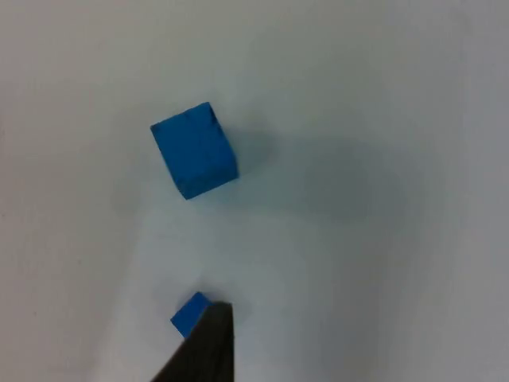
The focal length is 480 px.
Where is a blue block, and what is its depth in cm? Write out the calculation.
Location: (199, 155)
Opposite edges: (180, 114), (213, 188)
Size in pixels = √((213 − 180)² + (188 − 114)²) = 81 px
Actual size ≈ 6.3 cm
Distance = focal length × actual size ÷ size in pixels = 480 × 6.3 ÷ 81 = 37.3 cm
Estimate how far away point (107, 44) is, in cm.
42.6
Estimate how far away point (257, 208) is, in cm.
38.8
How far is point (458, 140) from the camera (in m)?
0.399
